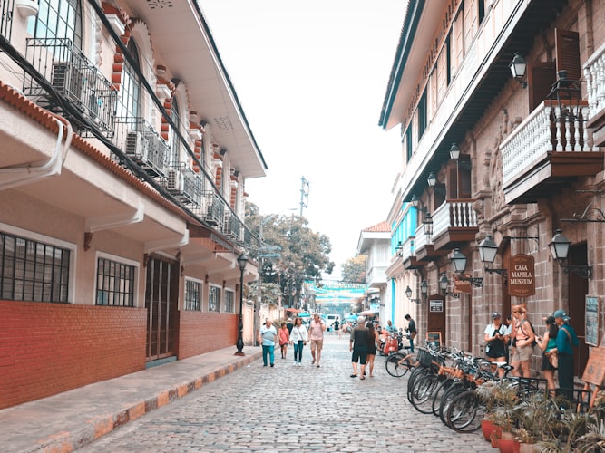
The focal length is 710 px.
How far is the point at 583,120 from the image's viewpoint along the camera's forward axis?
10834mm

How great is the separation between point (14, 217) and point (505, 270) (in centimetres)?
1057

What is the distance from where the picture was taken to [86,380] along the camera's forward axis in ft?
43.9

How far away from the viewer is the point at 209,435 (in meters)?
9.40

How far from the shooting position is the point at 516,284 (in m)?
13.3

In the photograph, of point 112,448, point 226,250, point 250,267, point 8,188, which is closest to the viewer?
point 112,448

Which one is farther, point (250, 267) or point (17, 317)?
point (250, 267)

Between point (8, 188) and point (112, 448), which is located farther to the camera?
point (8, 188)

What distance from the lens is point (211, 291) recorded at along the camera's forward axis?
28.1 metres

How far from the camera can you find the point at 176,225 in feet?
53.8

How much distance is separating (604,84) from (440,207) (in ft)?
36.3

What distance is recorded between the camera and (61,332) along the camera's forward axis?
39.6 ft

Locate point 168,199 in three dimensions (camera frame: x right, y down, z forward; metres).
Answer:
(-3.22, -0.64, 17.14)

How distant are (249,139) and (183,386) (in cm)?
1725

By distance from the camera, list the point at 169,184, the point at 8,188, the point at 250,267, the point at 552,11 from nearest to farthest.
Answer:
1. the point at 8,188
2. the point at 552,11
3. the point at 169,184
4. the point at 250,267

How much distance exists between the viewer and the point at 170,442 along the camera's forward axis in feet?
29.0

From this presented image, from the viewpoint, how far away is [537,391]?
902 cm

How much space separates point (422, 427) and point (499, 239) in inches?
302

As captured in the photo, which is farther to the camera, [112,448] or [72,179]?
[72,179]

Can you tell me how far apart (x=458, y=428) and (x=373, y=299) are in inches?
2443

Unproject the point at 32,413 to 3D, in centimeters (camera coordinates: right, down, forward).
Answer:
(-366, 254, 971)

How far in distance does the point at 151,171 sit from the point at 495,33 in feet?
26.4

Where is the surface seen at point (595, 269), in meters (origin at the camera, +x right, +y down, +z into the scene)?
(4.53, 0.67, 10.96)
